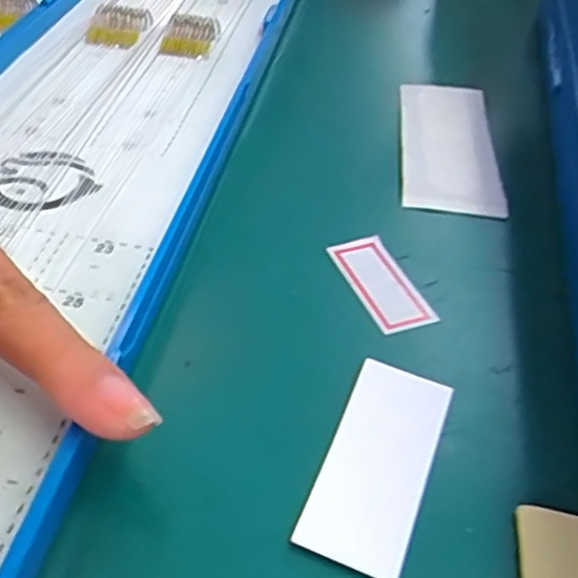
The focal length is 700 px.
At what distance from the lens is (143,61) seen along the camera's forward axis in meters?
0.26

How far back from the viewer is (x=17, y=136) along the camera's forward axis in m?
0.21

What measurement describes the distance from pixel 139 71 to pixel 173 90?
0.071 feet

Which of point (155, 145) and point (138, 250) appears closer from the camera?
point (138, 250)

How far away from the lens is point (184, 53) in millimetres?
265

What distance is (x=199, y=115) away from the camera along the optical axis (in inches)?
9.02

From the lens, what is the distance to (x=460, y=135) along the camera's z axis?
244 millimetres

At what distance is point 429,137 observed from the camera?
24.2cm

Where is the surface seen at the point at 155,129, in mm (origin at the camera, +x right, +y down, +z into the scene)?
(-42, -50, 222)

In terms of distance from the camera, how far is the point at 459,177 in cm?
22.1

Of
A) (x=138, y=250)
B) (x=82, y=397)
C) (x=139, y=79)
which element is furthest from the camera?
(x=139, y=79)

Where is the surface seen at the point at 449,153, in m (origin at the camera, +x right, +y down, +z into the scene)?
(0.053, -0.045, 0.234)

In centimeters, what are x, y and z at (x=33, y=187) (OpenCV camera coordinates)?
(-7.0, -2.8, 19.1)

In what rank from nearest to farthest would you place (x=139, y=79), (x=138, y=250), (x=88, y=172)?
(x=138, y=250)
(x=88, y=172)
(x=139, y=79)

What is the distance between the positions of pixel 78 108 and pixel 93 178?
0.05m

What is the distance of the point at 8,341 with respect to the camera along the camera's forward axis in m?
0.13

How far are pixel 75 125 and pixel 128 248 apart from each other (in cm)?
6.7

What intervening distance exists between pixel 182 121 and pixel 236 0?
117 mm

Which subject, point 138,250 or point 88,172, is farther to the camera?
point 88,172

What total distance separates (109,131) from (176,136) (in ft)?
0.07

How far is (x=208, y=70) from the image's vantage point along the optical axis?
0.26 metres

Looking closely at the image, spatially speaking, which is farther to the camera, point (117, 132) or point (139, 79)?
point (139, 79)
